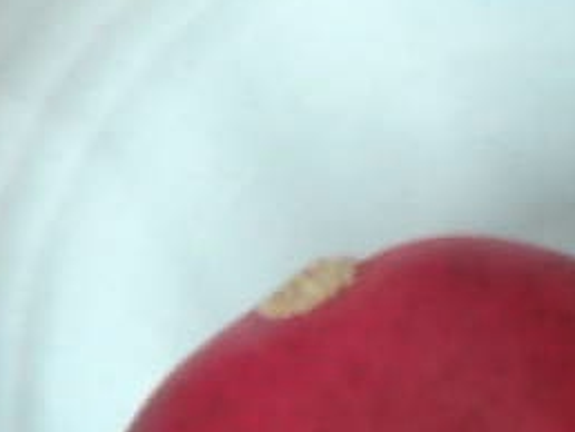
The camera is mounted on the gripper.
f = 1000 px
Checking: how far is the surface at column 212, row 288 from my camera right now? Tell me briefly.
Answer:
Roughly 16.5 cm.
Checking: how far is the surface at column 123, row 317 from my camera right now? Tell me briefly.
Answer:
Roughly 16.7 cm.
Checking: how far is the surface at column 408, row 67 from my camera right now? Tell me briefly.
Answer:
Roughly 15.7 cm.
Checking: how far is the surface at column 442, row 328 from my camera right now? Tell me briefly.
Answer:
Roughly 8.4 cm.
